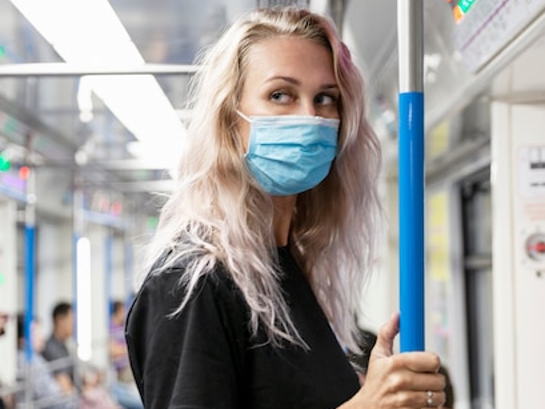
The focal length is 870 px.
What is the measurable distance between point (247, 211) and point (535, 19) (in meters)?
1.14

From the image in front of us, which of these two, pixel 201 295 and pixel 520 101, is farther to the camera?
pixel 520 101

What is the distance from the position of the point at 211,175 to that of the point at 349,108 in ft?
0.82

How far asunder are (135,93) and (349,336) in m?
2.78

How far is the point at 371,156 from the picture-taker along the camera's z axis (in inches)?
60.6

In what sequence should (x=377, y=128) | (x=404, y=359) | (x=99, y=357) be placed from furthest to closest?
(x=99, y=357) > (x=377, y=128) > (x=404, y=359)

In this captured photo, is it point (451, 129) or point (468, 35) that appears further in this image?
point (451, 129)

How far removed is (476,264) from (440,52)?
237 cm

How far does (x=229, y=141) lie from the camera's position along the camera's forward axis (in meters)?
1.38

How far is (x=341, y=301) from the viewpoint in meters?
1.63

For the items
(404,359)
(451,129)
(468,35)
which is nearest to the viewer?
(404,359)

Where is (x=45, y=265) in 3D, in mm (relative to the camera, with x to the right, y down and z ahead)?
(-2426, 656, 9249)

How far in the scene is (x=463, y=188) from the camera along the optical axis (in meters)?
5.54

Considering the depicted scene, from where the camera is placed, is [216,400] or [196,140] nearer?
[216,400]

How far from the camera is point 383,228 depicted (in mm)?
1828

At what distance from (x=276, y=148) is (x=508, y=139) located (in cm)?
190

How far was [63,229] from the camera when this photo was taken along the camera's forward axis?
958cm

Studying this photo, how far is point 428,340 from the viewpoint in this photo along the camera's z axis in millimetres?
5790

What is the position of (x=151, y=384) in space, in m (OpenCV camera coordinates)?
(-0.16, 0.24, 1.17)

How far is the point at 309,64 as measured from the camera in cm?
135

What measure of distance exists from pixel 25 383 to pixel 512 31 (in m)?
4.73

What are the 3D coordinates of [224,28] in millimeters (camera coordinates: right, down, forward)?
(-190, -694, 3455)

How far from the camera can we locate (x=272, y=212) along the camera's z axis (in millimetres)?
1421
